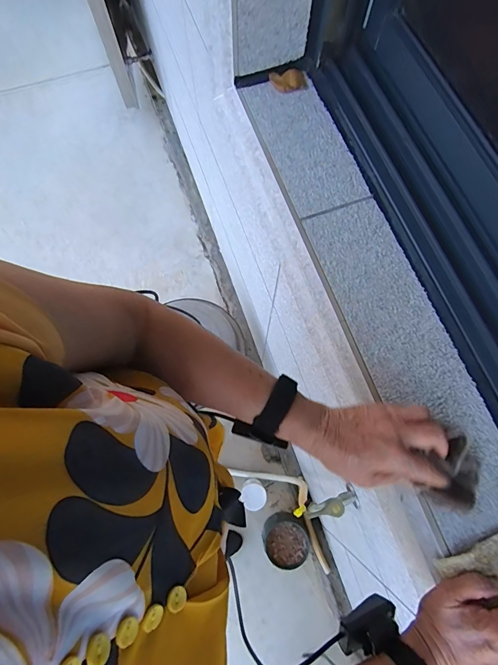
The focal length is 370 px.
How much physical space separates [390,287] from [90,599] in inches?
17.94

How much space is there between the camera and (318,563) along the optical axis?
1.223m

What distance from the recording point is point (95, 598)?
0.172 metres

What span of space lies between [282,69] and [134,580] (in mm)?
697

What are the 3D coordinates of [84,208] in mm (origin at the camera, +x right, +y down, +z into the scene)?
(-680, -514, 1538)

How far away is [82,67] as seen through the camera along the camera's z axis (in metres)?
1.820

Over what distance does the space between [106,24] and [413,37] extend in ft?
5.863

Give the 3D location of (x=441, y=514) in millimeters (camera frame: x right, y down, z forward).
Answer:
(215, 202, 414)

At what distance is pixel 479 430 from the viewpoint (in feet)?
1.438

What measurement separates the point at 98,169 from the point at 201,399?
1561 mm

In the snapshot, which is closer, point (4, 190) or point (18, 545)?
point (18, 545)

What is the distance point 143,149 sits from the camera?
1.734 m

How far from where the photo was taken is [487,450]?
43.3 cm

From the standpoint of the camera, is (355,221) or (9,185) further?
(9,185)

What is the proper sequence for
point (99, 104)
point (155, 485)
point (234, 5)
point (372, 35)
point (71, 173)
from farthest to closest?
1. point (99, 104)
2. point (71, 173)
3. point (372, 35)
4. point (234, 5)
5. point (155, 485)

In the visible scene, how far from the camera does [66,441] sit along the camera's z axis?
180mm

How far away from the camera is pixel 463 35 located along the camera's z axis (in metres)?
0.482

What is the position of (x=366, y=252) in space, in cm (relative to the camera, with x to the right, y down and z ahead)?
(16.3, -11.0, 51.3)

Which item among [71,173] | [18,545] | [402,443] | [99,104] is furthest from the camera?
[99,104]

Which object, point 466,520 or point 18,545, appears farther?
point 466,520

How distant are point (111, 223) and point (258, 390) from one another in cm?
134.3

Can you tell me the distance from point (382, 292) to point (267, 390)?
0.217m

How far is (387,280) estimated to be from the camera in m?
0.500
